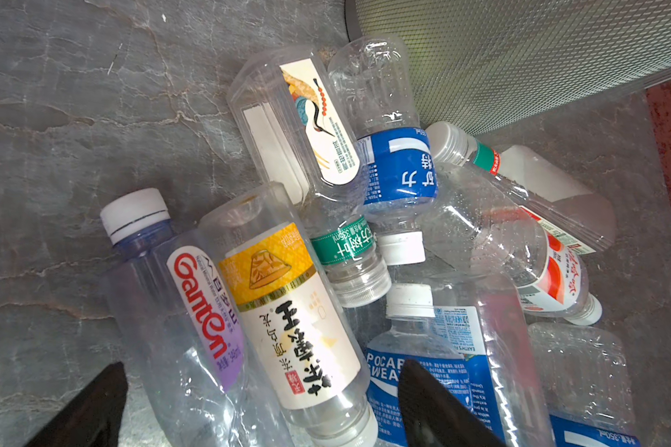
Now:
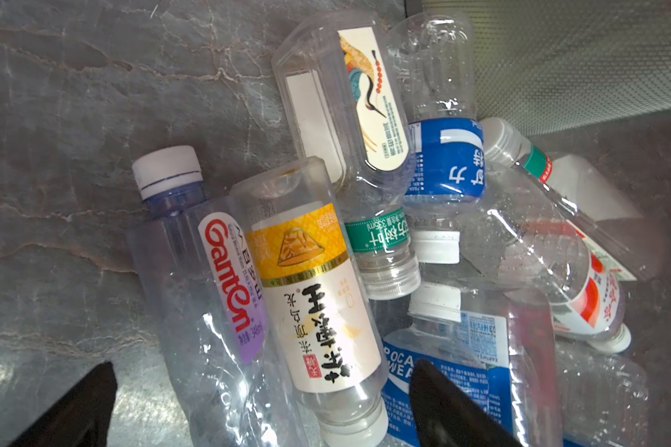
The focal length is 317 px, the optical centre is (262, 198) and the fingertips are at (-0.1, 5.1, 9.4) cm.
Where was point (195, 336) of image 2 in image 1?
[176, 370]
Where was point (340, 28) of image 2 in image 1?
[282, 63]
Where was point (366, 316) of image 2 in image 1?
[340, 324]
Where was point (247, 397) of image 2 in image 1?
[232, 423]
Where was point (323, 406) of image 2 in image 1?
[311, 421]
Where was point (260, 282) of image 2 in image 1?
[235, 307]
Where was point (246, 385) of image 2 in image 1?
[230, 411]
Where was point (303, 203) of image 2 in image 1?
[272, 226]
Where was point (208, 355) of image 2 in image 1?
[189, 387]
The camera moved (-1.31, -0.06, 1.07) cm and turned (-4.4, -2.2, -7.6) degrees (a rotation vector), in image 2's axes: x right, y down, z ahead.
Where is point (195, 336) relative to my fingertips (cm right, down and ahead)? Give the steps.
Match in image 1: (176, 370)
Lens distortion: small
Without the rotation = (176, 370) rotated by (4.4, 2.2, 7.6) degrees = (172, 327)
Disparity in x = 172 - 195 = -23 px
Pixels from centre = 172 - 262 = -90 px
Depth = (focal length × move right - pixels from centre × move ahead) / disparity = (317 × (-1.31) - (-90) × 1.07) / (-23) = (-415.27 - (-96.3)) / (-23) = -318.97 / (-23) = 13.9 cm
Right of the camera ≈ -2.9 cm
Down from the camera ≈ 5.7 cm
From the fingertips = (right, down, depth) - fingertips = (-2.9, 5.7, 13.9) - (-0.1, 5.1, 9.4) = (-2.8, 0.6, 4.5) cm
Is that point where the fingertips would close? no
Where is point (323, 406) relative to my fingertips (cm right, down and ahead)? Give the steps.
Match in image 1: (311, 421)
Lens distortion: small
Without the rotation = (311, 421) rotated by (4.4, 2.2, 7.6) degrees = (294, 392)
Disparity in x = 294 - 323 = -29 px
Pixels from centre = 294 - 262 = 32 px
Depth = (focal length × move right - pixels from centre × move ahead) / disparity = (317 × (-1.31) - 32 × 1.07) / (-29) = (-415.27 - 34.24) / (-29) = -449.51 / (-29) = 15.5 cm
Right of the camera ≈ 3.0 cm
Down from the camera ≈ 9.5 cm
From the fingertips = (right, down, depth) - fingertips = (3.0, 9.5, 15.5) - (-0.1, 5.1, 9.4) = (3.1, 4.4, 6.1) cm
Is that point where the fingertips would close? no
